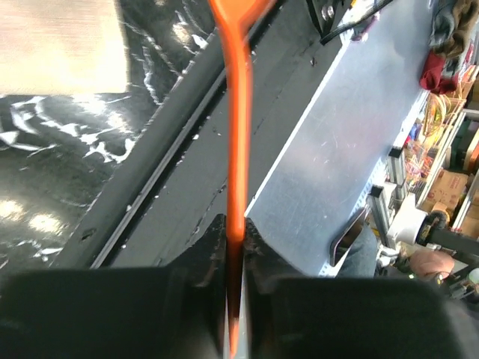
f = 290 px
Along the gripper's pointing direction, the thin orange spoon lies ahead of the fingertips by 1.1 centimetres.
